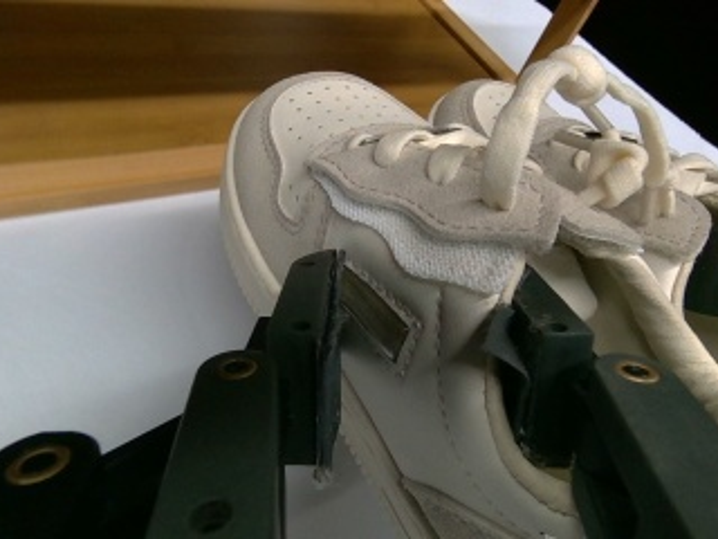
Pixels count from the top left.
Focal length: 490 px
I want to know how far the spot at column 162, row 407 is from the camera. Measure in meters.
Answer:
The spot at column 162, row 407 sits about 0.162m away.
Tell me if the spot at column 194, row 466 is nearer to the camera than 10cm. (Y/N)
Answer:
Y
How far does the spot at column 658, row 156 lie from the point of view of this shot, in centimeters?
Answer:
The camera is 12.3cm from the spot at column 658, row 156.
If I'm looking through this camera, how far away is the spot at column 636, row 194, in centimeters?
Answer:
It's about 12.3cm away.
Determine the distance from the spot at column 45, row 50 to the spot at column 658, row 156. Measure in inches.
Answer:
approx 10.9in
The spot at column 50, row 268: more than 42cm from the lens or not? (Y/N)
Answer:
N
